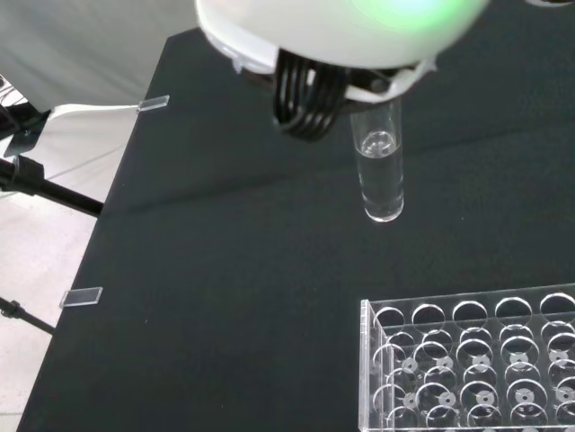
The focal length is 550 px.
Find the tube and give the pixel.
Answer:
(379, 166)

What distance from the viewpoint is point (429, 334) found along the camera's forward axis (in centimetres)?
38.8

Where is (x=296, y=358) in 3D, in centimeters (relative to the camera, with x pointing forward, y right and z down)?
(42.4, 0.5, 11.0)

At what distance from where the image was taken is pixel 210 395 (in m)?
0.43

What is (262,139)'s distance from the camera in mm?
598

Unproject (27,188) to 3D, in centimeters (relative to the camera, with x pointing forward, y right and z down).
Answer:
(71.9, -34.1, -3.7)

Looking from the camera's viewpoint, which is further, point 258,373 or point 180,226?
point 180,226

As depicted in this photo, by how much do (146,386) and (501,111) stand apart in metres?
0.39

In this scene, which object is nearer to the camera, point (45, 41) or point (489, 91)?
point (489, 91)

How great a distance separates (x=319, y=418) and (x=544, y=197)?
0.24 metres

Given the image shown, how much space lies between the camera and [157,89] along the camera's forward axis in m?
0.74

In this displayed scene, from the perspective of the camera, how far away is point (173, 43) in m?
0.80

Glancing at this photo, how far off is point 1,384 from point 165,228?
1170mm

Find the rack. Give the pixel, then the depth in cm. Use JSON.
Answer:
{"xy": [467, 368], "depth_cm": 37.1}

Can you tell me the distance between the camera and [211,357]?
45.2 centimetres

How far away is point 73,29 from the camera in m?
1.66

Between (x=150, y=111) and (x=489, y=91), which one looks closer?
(x=489, y=91)

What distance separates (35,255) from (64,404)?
54.93 inches

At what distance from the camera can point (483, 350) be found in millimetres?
374
